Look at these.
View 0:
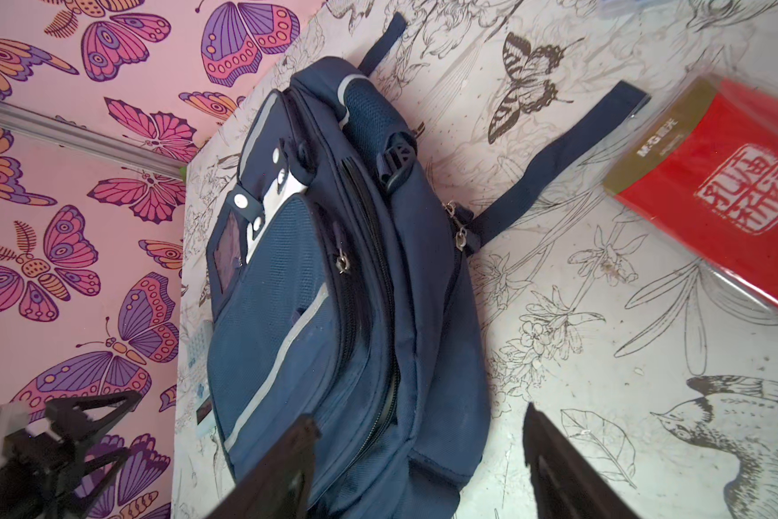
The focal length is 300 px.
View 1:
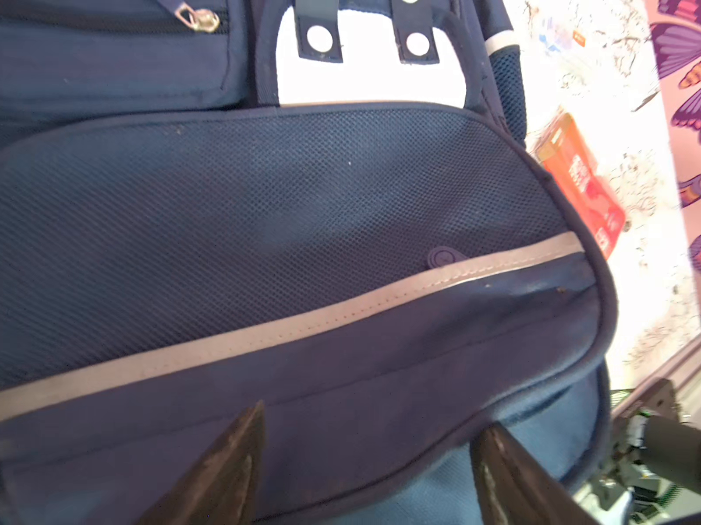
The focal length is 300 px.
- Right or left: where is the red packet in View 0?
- right
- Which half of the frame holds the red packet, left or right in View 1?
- right
